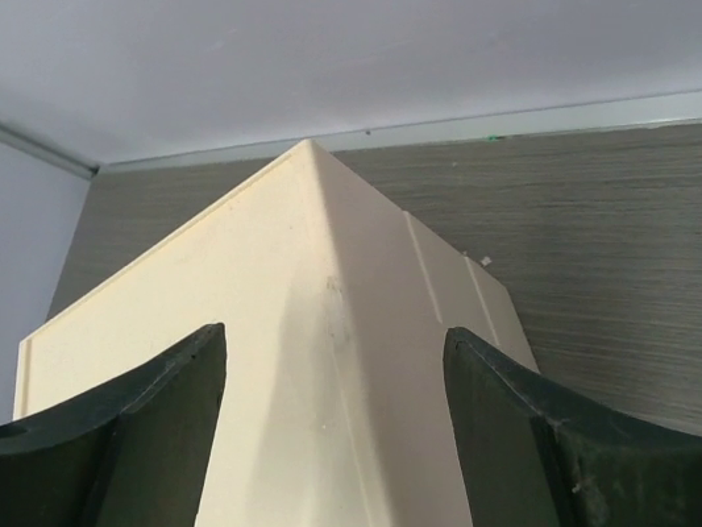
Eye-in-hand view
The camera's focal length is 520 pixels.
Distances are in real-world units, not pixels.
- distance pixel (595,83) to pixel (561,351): 200 mm.
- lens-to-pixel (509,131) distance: 437 mm.
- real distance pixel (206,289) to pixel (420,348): 95 mm.
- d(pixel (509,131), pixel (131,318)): 334 mm.
